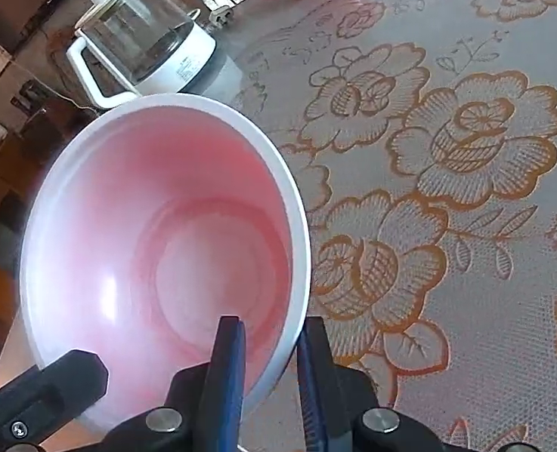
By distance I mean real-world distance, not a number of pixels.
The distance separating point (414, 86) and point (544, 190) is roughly 5.5 inches.
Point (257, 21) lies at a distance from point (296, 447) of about 20.9 inches.
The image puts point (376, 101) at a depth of 12.8 inches.
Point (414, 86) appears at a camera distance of 12.2 inches.
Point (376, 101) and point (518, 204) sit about 5.9 inches from each other.
